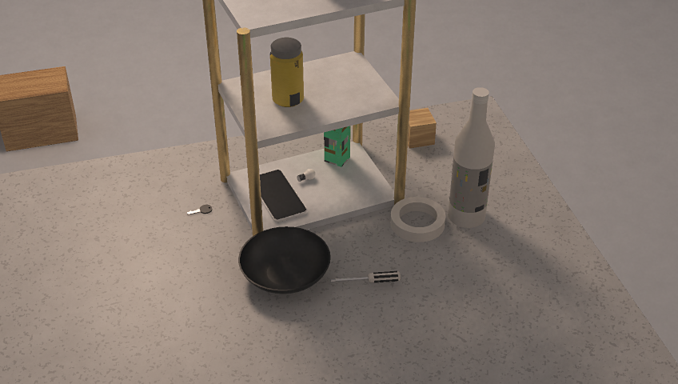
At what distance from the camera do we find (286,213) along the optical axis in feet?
6.295

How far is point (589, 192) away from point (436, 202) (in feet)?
4.589

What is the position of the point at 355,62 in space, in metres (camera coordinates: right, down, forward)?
(0.033, -0.262, 1.935)

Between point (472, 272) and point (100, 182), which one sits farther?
point (100, 182)

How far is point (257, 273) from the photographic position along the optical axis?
1.813m

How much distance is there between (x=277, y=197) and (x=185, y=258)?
0.231m

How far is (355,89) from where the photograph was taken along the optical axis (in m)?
1.860

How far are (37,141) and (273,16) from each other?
198.6 cm

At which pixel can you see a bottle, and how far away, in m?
(472, 166), 1.821 m

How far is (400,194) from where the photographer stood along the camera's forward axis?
194.6cm

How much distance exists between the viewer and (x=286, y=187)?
1.980 m

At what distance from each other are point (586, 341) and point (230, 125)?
79.94 inches

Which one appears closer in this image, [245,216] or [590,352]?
[590,352]

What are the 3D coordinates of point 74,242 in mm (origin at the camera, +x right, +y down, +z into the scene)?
(-520, 98, 1890)

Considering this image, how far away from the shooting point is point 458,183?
186.4 centimetres

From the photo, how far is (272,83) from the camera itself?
1794 mm

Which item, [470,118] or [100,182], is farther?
[100,182]

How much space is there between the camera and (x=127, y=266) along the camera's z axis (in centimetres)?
183.7
